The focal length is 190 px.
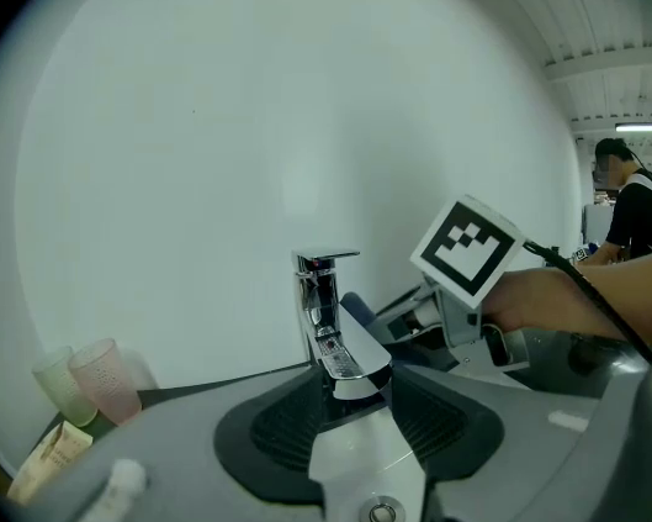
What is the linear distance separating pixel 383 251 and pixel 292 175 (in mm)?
178

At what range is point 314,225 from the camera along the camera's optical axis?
261mm

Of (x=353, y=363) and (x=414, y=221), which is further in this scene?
(x=414, y=221)

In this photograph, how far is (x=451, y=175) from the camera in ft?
1.042

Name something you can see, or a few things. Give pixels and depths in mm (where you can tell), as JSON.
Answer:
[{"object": "beige packet", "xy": [44, 453]}, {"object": "worktop", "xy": [192, 388], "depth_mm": 213}, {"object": "chrome sink faucet", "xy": [329, 323]}]

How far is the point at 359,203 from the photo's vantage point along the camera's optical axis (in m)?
0.275

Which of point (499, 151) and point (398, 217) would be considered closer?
point (398, 217)

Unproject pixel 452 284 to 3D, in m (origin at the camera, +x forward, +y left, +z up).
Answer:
(0.114, -0.091, -0.016)

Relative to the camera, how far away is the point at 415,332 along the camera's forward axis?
15.5 cm

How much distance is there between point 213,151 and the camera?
0.213 meters

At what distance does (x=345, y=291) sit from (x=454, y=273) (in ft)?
0.603

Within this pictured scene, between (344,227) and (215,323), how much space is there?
228 millimetres

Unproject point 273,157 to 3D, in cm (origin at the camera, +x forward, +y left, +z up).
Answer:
(23.6, 7.3, 13.9)

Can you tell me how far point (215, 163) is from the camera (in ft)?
0.707

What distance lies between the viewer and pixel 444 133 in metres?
0.306

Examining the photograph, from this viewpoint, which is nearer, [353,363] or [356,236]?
[353,363]

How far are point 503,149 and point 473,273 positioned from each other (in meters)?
0.622

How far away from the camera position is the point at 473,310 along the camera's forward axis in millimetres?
108
